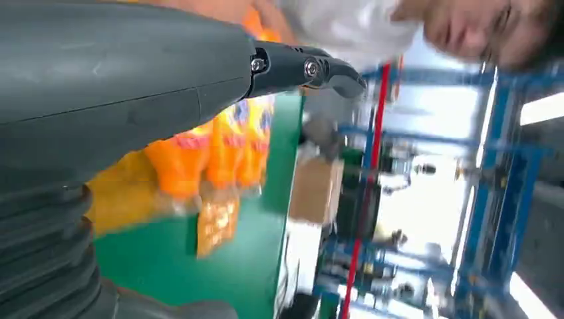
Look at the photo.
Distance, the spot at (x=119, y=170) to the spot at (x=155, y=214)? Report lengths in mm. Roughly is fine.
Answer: roughly 92 mm
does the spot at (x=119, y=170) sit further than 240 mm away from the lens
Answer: yes
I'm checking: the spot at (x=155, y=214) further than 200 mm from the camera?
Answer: yes
